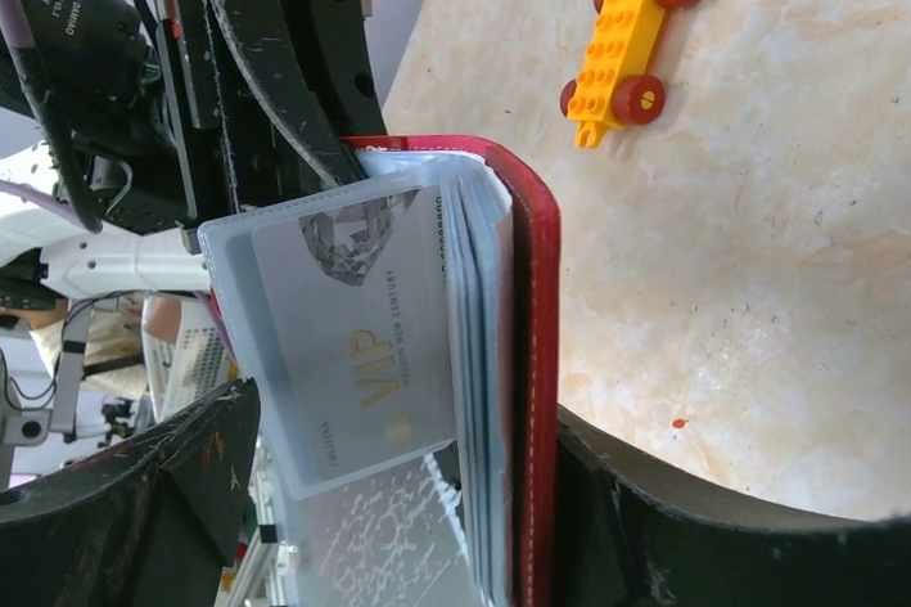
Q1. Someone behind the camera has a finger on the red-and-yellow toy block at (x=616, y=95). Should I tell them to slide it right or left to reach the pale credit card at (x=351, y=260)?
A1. left

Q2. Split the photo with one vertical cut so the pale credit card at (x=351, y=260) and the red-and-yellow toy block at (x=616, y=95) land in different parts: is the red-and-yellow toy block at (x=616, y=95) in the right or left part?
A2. right

